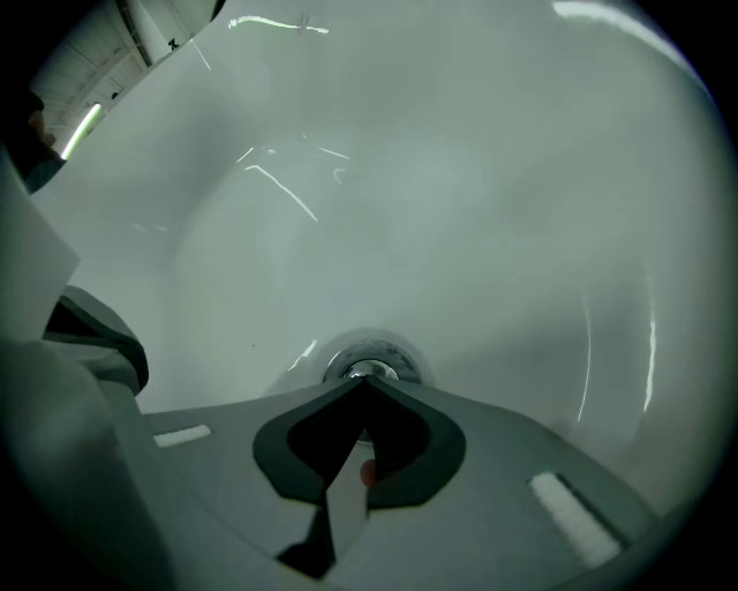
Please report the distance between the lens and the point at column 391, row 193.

That's 15.6 cm.

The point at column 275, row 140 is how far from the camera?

Roughly 27.4 cm from the viewpoint.

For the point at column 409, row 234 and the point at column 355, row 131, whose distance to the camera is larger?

The point at column 355, row 131 is further.

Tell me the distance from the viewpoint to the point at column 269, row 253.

Roughly 20.3 cm.

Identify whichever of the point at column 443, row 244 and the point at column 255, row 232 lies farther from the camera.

That's the point at column 255, row 232.

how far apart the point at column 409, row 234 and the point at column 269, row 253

It comes to 17.2 cm.

